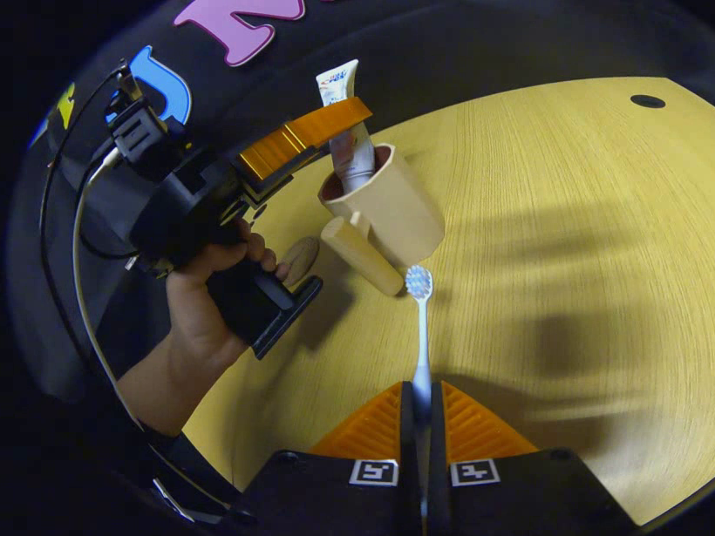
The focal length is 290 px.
**Question:** Any idea how far point (554, 320) is from point (367, 95)? (Unit: inches) Digits only.
**Answer:** 20

**Question:** i need the depth for point (367, 95)
(Unit: inches) Digits only.
**Answer:** 16

**Question:** Are the camera and point (527, 289) separated by more than 5.1 inches?
**Answer:** Yes

**Question:** Please estimate how far point (527, 289) lies from point (312, 233). (Unit: inches) Digits only.
**Answer:** 13

**Question:** How far is point (527, 457) from point (566, 142)? (Unit: inches) Digits only.
**Answer:** 13

